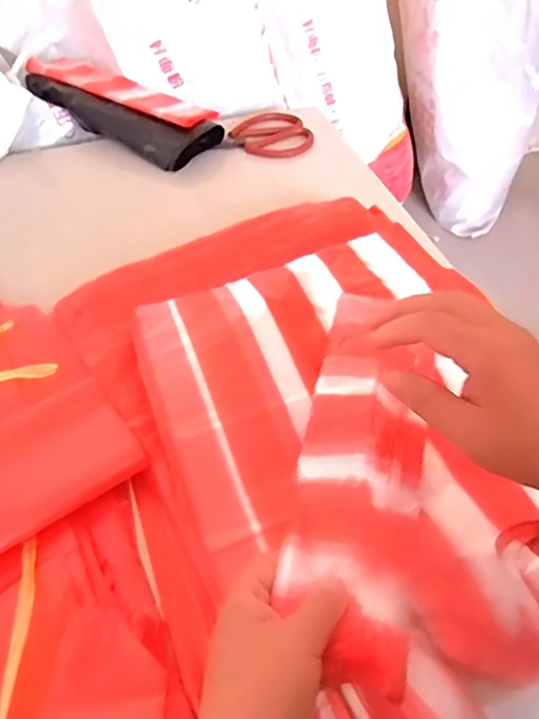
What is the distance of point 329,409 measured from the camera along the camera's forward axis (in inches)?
16.97

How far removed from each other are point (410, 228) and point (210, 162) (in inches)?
11.41

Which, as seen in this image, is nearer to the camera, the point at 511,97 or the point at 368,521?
the point at 368,521

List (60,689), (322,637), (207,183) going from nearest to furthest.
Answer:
(322,637), (60,689), (207,183)

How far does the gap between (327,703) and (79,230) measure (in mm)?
568

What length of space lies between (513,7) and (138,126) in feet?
2.608

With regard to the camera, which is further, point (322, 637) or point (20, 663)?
point (20, 663)

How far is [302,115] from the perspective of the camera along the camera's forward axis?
85.5 cm

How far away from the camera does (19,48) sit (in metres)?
0.918

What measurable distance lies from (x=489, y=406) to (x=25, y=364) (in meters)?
0.410

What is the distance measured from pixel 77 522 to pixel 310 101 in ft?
2.921

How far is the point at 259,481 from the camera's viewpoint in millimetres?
436

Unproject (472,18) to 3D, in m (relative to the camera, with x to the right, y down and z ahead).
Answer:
(0.396, -0.664, 1.080)

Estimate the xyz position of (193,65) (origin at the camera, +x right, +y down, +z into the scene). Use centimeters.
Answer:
(-11.8, -45.7, 85.9)

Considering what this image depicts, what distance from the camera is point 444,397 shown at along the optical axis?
305 mm

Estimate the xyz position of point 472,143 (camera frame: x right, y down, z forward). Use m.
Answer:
(0.459, -0.489, 1.252)

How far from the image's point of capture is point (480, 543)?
39.8cm

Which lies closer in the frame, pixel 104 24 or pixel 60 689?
pixel 60 689

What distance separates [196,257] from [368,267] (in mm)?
181

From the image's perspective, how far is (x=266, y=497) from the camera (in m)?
0.429

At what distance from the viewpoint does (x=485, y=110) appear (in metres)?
1.208

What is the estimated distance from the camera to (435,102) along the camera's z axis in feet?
3.914

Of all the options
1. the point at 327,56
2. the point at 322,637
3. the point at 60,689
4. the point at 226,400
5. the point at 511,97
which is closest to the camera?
the point at 322,637
